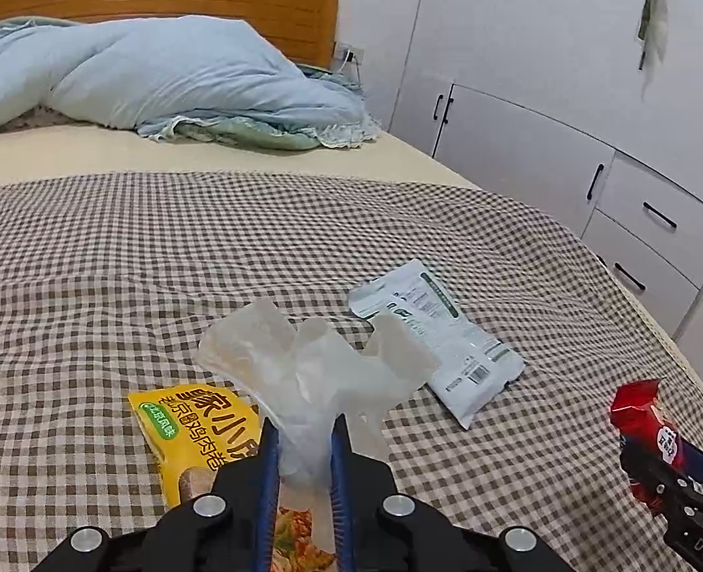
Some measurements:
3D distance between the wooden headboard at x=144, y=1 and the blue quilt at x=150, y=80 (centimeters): 89
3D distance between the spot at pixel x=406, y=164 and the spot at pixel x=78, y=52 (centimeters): 96
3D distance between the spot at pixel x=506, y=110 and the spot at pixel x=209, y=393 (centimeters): 151
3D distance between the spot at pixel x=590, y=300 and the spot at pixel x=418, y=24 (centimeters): 181
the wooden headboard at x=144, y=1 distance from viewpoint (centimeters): 119
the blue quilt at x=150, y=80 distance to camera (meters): 0.77
